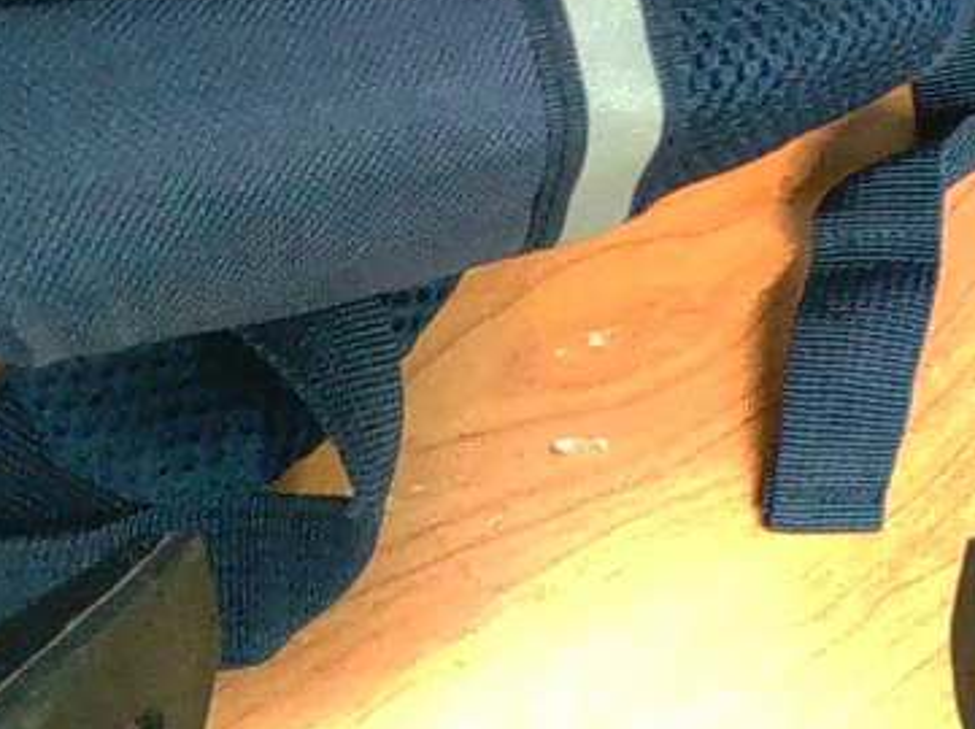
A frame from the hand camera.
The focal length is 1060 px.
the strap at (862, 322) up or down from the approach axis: Down
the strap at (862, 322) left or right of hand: Right
